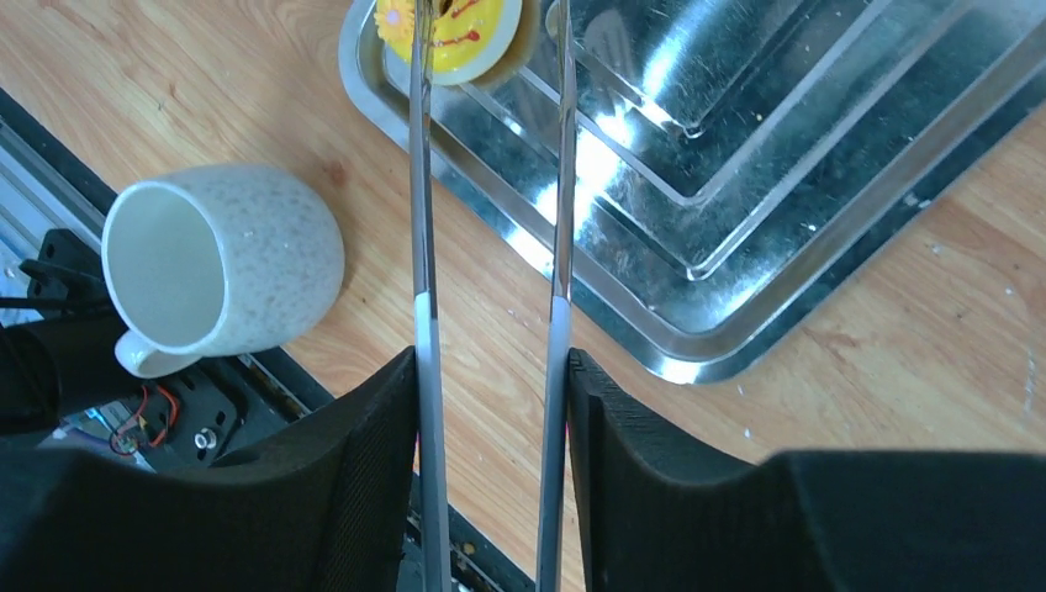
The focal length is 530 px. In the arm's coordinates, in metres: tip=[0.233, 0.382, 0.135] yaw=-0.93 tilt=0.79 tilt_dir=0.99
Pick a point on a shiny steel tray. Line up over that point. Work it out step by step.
Shiny steel tray: at (786, 117)
Spot straight below the gripper: (583, 304)
Error right in the image: about 0.084 m
Error up in the image: about 0.082 m
Image right, in the arm's axes = (cos(yaw), sin(yaw)) = (cos(-0.93), sin(-0.93)) = (0.598, -0.802)
Image up, in the arm's axes = (-sin(yaw), cos(yaw)) = (0.802, 0.598)
Move = error right * image right + error up * image up = 0.084 * (0.598, -0.802) + 0.082 * (0.802, 0.598) = (0.116, -0.018) m
Target = tip + move = (0.233, 0.382) + (0.116, -0.018) = (0.349, 0.364) m
Length of the move = sqrt(0.116^2 + (-0.018)^2) = 0.117 m
Lined up already (within 0.02 m)? 0.117 >= 0.02, so no
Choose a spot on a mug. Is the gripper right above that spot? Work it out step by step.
Mug: at (223, 247)
Spot straight below the gripper: (583, 304)
Error right in the image: about -0.136 m
Error up in the image: about 0.028 m
Image right, in the arm's axes = (cos(yaw), sin(yaw)) = (cos(-0.93), sin(-0.93)) = (0.598, -0.802)
Image up, in the arm's axes = (-sin(yaw), cos(yaw)) = (0.802, 0.598)
Move = error right * image right + error up * image up = -0.136 * (0.598, -0.802) + 0.028 * (0.802, 0.598) = (-0.059, 0.126) m
Target = tip + move = (0.233, 0.382) + (-0.059, 0.126) = (0.174, 0.508) m
Length of the move = sqrt((-0.059)^2 + 0.126^2) = 0.139 m
Lined up (within 0.02 m)? 0.139 >= 0.02, so no
